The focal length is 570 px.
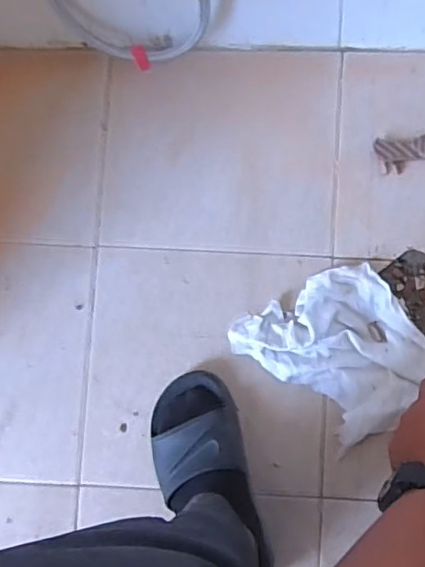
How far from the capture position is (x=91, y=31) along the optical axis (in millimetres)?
765

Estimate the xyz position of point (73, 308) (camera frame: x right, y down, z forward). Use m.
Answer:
(-0.168, 0.035, 0.757)

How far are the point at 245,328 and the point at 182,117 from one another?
0.30 metres

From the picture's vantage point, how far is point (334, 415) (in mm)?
680

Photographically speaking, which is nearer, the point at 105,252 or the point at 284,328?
the point at 284,328

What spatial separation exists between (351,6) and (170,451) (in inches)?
21.97

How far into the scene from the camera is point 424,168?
71.3 cm

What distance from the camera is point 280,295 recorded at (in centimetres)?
70.5

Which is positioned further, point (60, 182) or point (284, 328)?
point (60, 182)

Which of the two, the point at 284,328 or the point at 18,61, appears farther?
the point at 18,61

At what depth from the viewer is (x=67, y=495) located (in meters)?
0.73

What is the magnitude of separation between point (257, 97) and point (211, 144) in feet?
0.29

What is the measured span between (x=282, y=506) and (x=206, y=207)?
38.7 cm

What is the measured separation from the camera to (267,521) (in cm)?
67.2

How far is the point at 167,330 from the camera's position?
2.393 ft

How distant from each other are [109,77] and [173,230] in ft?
0.74

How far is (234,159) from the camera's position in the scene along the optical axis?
0.77m

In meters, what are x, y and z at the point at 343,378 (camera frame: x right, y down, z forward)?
(0.163, 0.118, 0.678)

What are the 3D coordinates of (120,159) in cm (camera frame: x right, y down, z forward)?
(-11.2, -15.7, 78.3)

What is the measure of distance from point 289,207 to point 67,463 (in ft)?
1.40

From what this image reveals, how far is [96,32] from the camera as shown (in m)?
0.77
